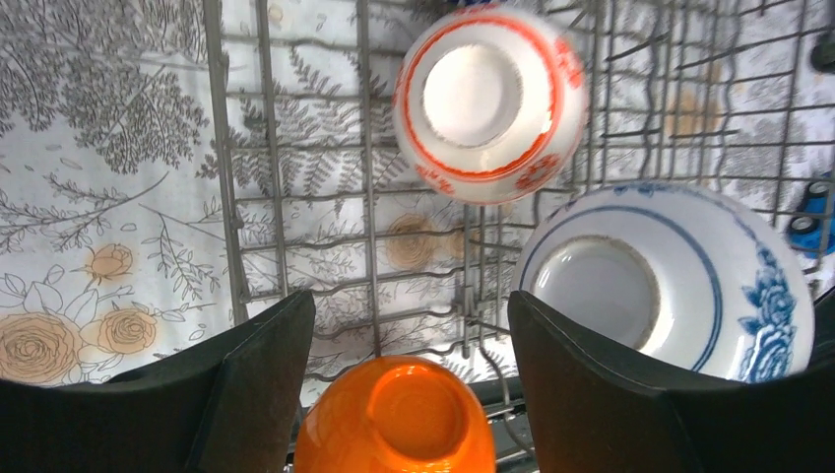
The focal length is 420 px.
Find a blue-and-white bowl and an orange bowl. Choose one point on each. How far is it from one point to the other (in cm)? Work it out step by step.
Blue-and-white bowl: at (653, 260), depth ≈ 14.9 cm
Orange bowl: at (395, 419), depth ≈ 20.3 cm
Offset in the image plane ≈ 12.3 cm
Depth offset = 20.3 - 14.9 = 5.4 cm
Straight-line distance = √(offset in the image plane² + depth offset²) = √(12.3² + 5.4²) = 13.4 cm
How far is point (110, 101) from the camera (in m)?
0.209
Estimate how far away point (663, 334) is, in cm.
14.3
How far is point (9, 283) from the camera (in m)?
0.205
